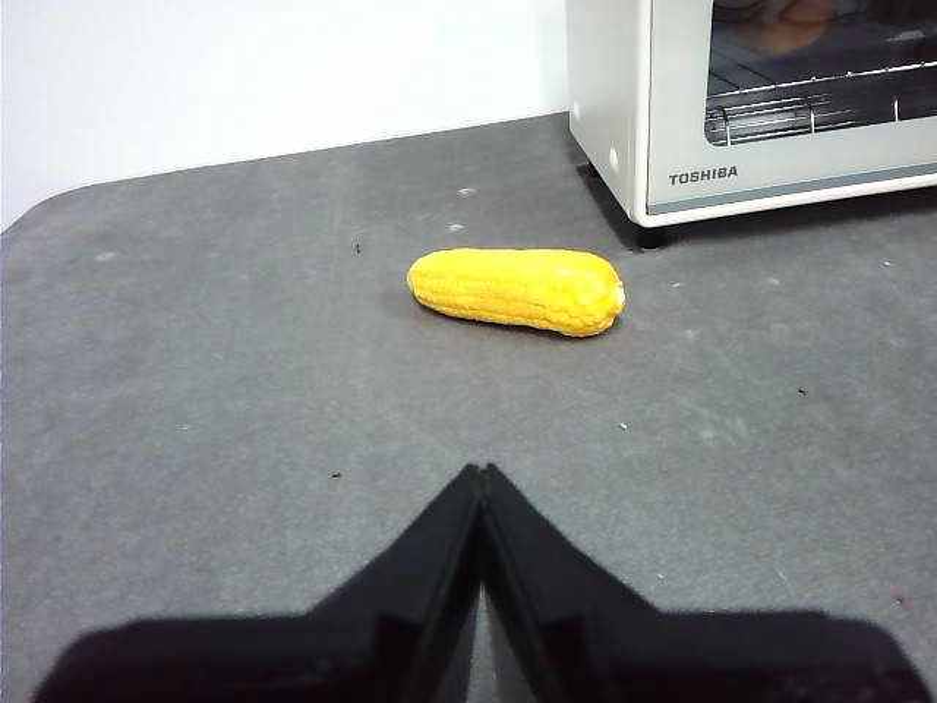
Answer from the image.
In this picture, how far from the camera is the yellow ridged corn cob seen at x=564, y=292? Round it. roughly 34 cm
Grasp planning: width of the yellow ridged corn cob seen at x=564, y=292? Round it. roughly 4 cm
